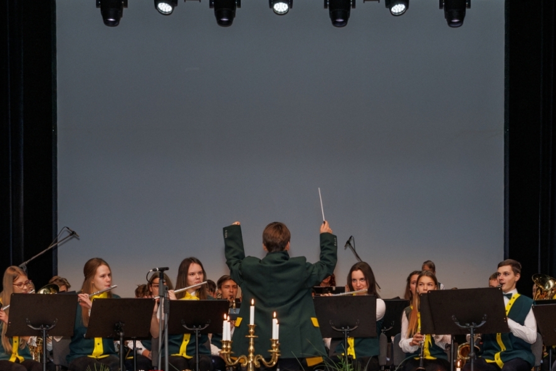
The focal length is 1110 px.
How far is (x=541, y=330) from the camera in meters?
6.10

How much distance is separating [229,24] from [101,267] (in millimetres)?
3656

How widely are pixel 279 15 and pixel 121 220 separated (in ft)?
8.01

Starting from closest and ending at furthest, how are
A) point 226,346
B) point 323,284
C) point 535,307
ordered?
1. point 226,346
2. point 535,307
3. point 323,284

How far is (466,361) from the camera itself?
6.64 m

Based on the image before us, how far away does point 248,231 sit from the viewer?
1037 centimetres

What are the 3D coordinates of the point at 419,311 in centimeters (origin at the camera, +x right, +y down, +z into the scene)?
(79, 70, 619)

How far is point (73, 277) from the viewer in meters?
10.3

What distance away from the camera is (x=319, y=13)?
1046cm

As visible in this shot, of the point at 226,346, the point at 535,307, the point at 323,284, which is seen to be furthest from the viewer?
the point at 323,284

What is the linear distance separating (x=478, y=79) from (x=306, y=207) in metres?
2.04

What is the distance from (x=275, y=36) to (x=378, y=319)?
13.4ft

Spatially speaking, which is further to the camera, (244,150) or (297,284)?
(244,150)

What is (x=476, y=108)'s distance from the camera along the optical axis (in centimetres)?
1046

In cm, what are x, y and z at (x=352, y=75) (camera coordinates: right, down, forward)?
(70, -104, 1039)

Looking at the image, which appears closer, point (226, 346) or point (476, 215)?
point (226, 346)

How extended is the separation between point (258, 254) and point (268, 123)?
124cm

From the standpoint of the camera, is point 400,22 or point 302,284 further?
point 400,22

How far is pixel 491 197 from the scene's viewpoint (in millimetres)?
10454

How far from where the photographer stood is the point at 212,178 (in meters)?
10.4

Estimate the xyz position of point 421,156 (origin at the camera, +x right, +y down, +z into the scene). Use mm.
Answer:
(1352, -275, 10403)

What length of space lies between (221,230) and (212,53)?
5.48 feet

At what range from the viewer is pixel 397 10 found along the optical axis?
9638 millimetres
